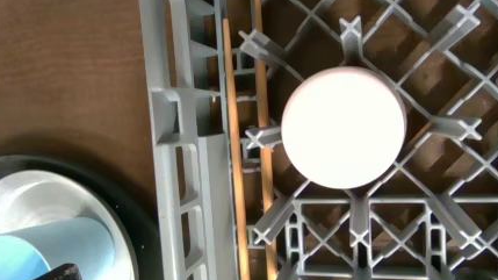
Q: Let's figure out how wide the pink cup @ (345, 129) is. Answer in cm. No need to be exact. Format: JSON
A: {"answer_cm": 6}
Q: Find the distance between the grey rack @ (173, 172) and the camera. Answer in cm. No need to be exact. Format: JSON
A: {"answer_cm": 22}
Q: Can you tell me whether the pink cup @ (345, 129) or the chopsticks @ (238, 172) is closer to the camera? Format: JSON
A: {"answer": "pink cup"}
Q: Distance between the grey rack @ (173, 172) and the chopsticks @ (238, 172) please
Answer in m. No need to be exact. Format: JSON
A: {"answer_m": 0.07}
